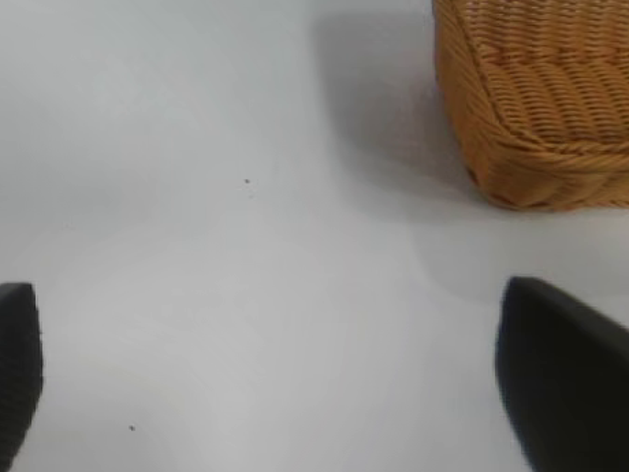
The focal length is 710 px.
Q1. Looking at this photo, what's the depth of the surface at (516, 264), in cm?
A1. Maybe 44.7 centimetres.

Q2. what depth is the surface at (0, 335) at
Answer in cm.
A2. About 10.5 centimetres.

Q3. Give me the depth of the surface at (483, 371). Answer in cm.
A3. It's 40.3 centimetres away.

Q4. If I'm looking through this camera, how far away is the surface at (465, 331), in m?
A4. It's roughly 0.415 metres from the lens.

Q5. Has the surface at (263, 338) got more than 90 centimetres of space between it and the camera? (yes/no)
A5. No.

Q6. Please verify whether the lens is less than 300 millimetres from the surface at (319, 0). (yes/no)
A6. No.

